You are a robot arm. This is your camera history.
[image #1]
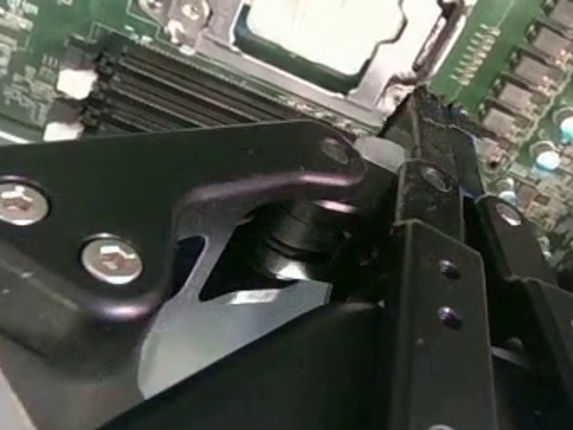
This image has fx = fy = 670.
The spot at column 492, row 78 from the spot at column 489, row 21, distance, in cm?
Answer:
About 2.0 cm.
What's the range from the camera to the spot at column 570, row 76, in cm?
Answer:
About 20.6 cm.
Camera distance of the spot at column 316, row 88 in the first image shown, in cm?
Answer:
About 21.5 cm.
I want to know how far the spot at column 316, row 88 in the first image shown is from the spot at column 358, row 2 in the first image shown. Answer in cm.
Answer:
About 3.3 cm.
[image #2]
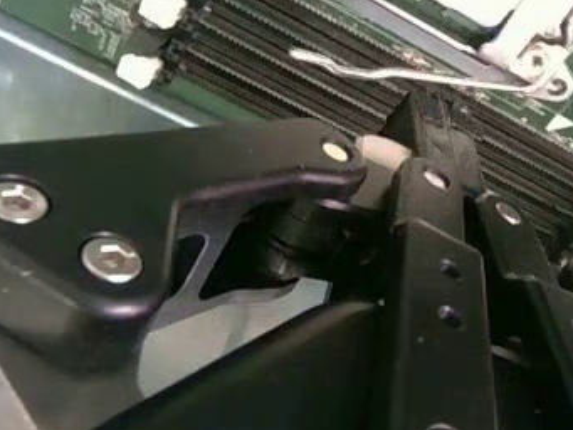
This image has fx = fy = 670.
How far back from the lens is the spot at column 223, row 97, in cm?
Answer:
About 20.3 cm.
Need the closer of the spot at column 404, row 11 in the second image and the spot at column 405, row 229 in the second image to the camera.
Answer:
The spot at column 405, row 229 in the second image.
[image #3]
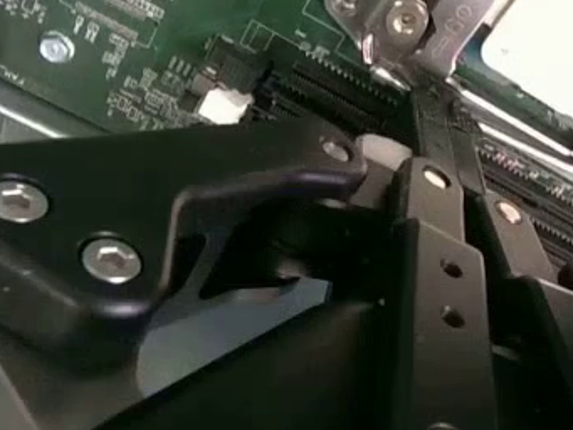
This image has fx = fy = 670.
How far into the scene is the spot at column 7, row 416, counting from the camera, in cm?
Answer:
About 7.0 cm.
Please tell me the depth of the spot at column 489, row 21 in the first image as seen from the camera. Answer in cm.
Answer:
About 19.9 cm.
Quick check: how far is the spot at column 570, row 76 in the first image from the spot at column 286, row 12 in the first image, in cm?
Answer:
About 9.4 cm.
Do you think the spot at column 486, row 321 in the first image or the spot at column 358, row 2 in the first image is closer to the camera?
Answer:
The spot at column 486, row 321 in the first image.
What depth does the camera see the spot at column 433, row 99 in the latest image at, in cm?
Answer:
About 14.6 cm.
